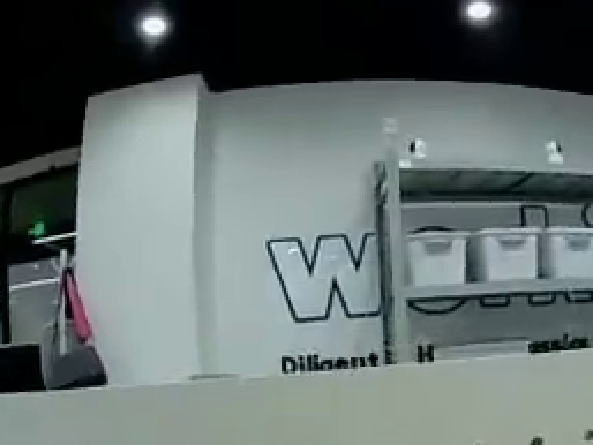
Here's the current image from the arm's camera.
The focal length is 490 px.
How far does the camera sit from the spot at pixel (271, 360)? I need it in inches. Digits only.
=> 100.3
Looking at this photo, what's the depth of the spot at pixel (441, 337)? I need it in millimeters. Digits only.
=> 2461
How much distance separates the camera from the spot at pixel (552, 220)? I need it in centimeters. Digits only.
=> 257.2
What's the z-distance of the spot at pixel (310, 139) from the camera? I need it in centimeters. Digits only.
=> 280.6
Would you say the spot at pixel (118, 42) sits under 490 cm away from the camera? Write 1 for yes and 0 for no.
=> 1
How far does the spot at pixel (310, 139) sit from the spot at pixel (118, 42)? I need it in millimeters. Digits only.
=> 1332
